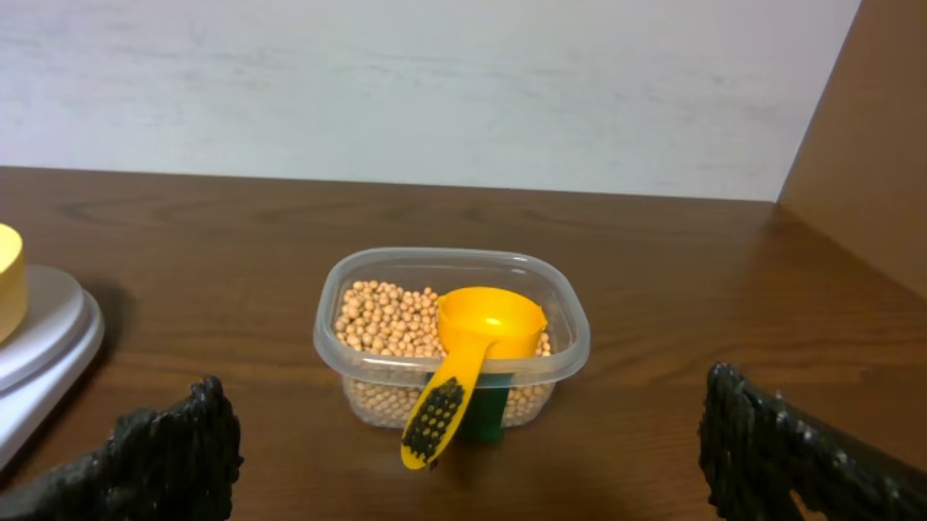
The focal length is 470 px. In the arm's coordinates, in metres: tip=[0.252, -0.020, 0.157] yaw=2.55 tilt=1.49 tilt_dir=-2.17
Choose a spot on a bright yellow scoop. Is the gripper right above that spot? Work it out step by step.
Bright yellow scoop: pixel (471, 355)
Going straight down, the gripper lands: below the image
Error right in the image ≈ 0.013 m
Error up in the image ≈ 0.123 m
Image right, in the arm's axes = (cos(yaw), sin(yaw)) = (cos(2.55), sin(2.55)) = (-0.830, 0.558)
Image up, in the arm's axes = (-sin(yaw), cos(yaw)) = (-0.558, -0.830)
Move = error right × image right + error up × image up = 0.013 × (-0.830, 0.558) + 0.123 × (-0.558, -0.830) = (-0.079, -0.095) m
Target = tip + move = (0.252, -0.020) + (-0.079, -0.095) = (0.173, -0.115) m
Length of the move = √((-0.079)² + (-0.095)²) = 0.124 m
Lined up (within 0.02 m)? 0.124 ≥ 0.02, so no
